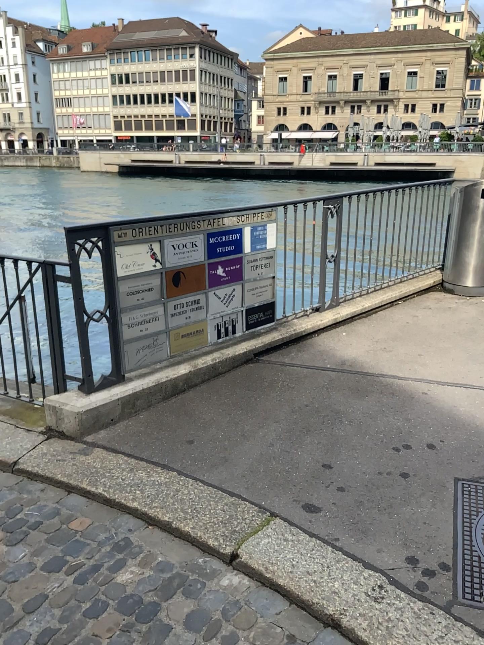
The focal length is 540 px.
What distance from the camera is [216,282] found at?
148 inches

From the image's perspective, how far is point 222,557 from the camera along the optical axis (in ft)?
7.31

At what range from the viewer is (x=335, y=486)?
8.48 feet

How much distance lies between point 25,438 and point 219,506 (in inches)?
52.9

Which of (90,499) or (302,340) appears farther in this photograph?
(302,340)

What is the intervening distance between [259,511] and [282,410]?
0.92 meters

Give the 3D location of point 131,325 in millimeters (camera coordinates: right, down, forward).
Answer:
(-685, 60, 3357)

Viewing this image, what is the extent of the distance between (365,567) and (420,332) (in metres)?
2.70

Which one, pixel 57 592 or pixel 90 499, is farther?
pixel 90 499

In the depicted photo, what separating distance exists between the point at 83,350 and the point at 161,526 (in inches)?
46.8

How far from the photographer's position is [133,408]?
335 centimetres

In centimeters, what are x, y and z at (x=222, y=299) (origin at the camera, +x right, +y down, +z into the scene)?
(-14, -11, 383)

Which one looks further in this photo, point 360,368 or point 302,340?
point 302,340

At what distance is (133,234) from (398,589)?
7.51 feet

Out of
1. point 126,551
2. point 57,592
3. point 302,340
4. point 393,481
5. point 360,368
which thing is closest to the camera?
point 57,592

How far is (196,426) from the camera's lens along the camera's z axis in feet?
10.3

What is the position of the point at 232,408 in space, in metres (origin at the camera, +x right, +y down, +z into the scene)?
(-0.06, 0.57, 3.33)

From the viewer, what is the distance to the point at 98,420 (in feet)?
10.6

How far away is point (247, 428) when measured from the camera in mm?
3111

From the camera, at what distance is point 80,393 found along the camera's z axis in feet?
10.6

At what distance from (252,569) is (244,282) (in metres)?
2.21

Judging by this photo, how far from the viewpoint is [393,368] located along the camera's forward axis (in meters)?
3.81

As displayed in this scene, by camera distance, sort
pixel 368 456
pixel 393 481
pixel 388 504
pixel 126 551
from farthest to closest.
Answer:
1. pixel 368 456
2. pixel 393 481
3. pixel 388 504
4. pixel 126 551
